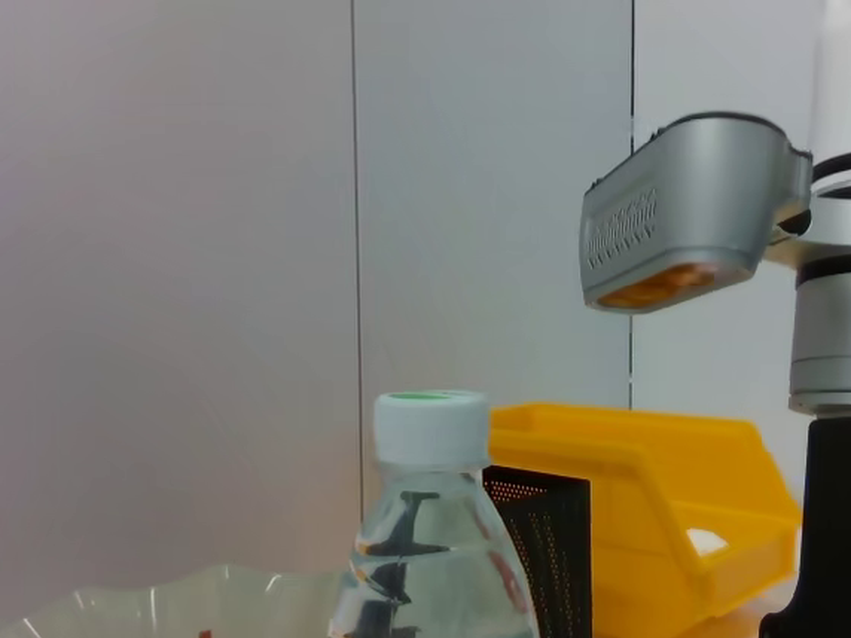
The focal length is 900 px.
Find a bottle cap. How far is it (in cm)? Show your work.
Pixel: (424, 430)
Endpoints: (375, 430), (488, 430)
Span in the image = 488 − 375 = 113 px
True span ≈ 3.0 cm
Depth = focal length × true span ÷ span in the image = 900 × 3.0 ÷ 113 = 23.9 cm
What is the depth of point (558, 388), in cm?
86.6
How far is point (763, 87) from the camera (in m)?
0.872
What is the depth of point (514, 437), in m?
0.568
